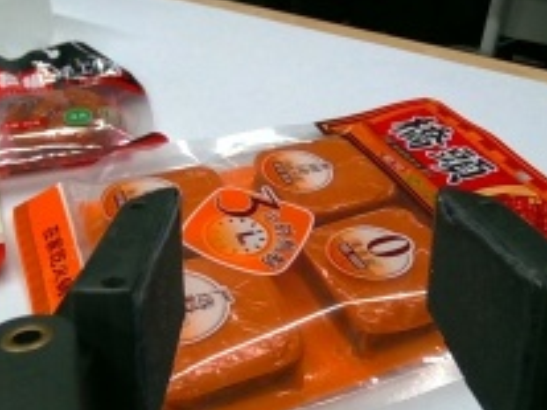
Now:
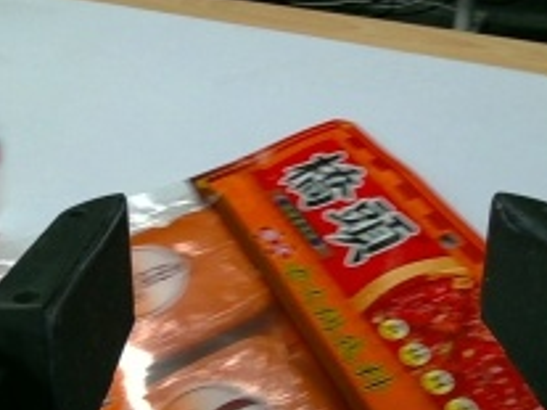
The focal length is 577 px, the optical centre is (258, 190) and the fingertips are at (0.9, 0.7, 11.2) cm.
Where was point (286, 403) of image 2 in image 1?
[421, 243]
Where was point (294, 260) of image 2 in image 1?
[409, 174]
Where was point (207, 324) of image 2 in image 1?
[354, 199]
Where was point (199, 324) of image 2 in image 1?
[349, 197]
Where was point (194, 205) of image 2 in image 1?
[324, 136]
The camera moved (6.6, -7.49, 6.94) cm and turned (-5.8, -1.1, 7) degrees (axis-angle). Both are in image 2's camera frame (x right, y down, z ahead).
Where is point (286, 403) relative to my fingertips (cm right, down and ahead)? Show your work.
Match in image 1: (421, 243)
Lens distortion: small
Without the rotation = (421, 243) rotated by (5.8, 1.1, -7) degrees = (434, 164)
Parallax in y = 164 - 403 = -239 px
Pixels from centre = 164 - 190 = -26 px
Depth = (focal length * move down - pixels from centre * move ahead) / parallax = (577 * (-7.49) - (-26) * 6.94) / (-239) = (-4321.73 - (-180.44)) / (-239) = -4141.29 / (-239) = 17.3 cm
Right of the camera = (x - centre x) * depth / focal length = (286 - 258) * 17.3 / 577 = 0.8 cm
Down from the camera = (y - centre y) * depth / focal length = (403 - 190) * 17.3 / 577 = 6.4 cm
Offset = (right, down, depth) - fingertips = (0.8, 6.4, 17.3) - (0.9, 0.7, 11.2) = (-0.1, 5.7, 6.1) cm
Would closing now pinch that exact spot? no
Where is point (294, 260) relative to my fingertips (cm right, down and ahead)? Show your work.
Match in image 1: (409, 174)
Lens distortion: small
Without the rotation = (409, 174) rotated by (5.8, 1.1, -7) degrees = (416, 96)
Parallax in y = 96 - 260 = -164 px
Pixels from centre = 96 - 190 = -94 px
Depth = (focal length * move down - pixels from centre * move ahead) / parallax = (577 * (-7.49) - (-94) * 6.94) / (-164) = (-4321.73 - (-652.36)) / (-164) = -3669.37 / (-164) = 22.4 cm
Right of the camera = (x - centre x) * depth / focal length = (294 - 258) * 22.4 / 577 = 1.4 cm
Down from the camera = (y - centre y) * depth / focal length = (260 - 190) * 22.4 / 577 = 2.7 cm
Offset = (right, down, depth) - fingertips = (1.4, 2.7, 22.4) - (0.9, 0.7, 11.2) = (0.5, 2.0, 11.2) cm
Would closing now pinch that exact spot? no
